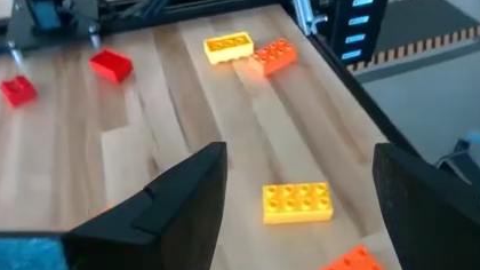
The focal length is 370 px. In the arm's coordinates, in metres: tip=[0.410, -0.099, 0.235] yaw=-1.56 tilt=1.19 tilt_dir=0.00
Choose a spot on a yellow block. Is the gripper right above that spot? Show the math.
Yellow block: pixel (297, 203)
Where the gripper would land: below the image
Error right in the image ≈ 0.014 m
Error up in the image ≈ 0.128 m
Image right, in the arm's axes = (cos(yaw), sin(yaw)) = (cos(-1.56), sin(-1.56)) = (0.011, -1.000)
Image up, in the arm's axes = (-sin(yaw), cos(yaw)) = (1.000, 0.011)
Move = error right · image right + error up · image up = 0.014 · (0.011, -1.000) + 0.128 · (1.000, 0.011) = (0.128, -0.013) m
New position = tip + move = (0.410, -0.099) + (0.128, -0.013) = (0.538, -0.112) m
Distance to move = √(0.128² + (-0.013)²) = 0.129 m
Lined up (within 0.02 m)? 0.129 ≥ 0.02, so no
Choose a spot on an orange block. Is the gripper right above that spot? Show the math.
Orange block: pixel (274, 55)
Where the gripper would land: below the image
Error right in the image ≈ -0.006 m
Error up in the image ≈ 0.354 m
Image right, in the arm's axes = (cos(yaw), sin(yaw)) = (cos(-1.56), sin(-1.56)) = (0.011, -1.000)
Image up, in the arm's axes = (-sin(yaw), cos(yaw)) = (1.000, 0.011)
Move = error right · image right + error up · image up = -0.006 · (0.011, -1.000) + 0.354 · (1.000, 0.011) = (0.354, 0.010) m
New position = tip + move = (0.410, -0.099) + (0.354, 0.010) = (0.764, -0.089) m
Distance to move = √(0.354² + 0.010²) = 0.354 m
Lined up (within 0.02 m)? 0.354 ≥ 0.02, so no
